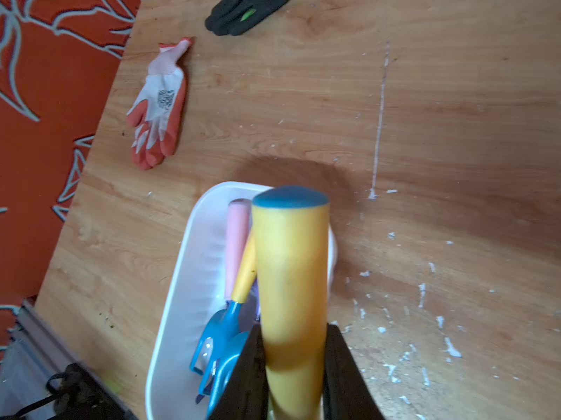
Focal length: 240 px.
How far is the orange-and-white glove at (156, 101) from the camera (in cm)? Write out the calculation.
Physical size ≈ 21.2 cm
Opposite edges: (143, 170), (167, 44)
Size in pixels = √((167 - 143)² + (170 - 44)²) = 128 px
Distance = focal length × physical size / size in pixels = 240 × 21.2 / 128 = 39.8 cm
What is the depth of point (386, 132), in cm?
25.9
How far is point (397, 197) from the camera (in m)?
0.24
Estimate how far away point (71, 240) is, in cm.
44.6
